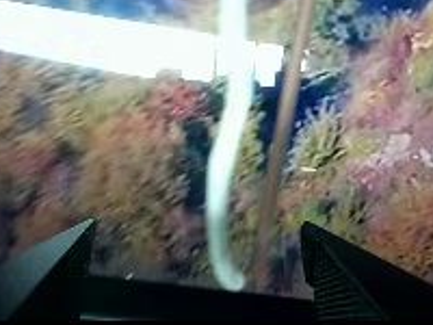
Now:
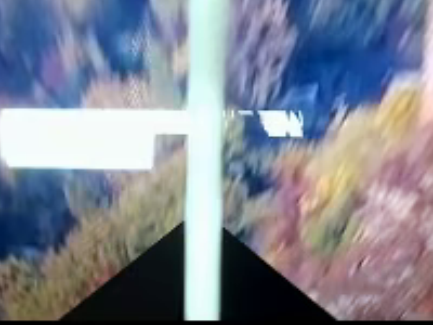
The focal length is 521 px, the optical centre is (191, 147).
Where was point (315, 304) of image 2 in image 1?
on the gripper
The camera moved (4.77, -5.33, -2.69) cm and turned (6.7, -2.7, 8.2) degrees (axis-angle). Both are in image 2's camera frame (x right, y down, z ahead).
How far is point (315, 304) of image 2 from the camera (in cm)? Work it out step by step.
Same point in image 1: it moves with the camera, so can't triangulate
Depth by eye ≈ 11.6 cm
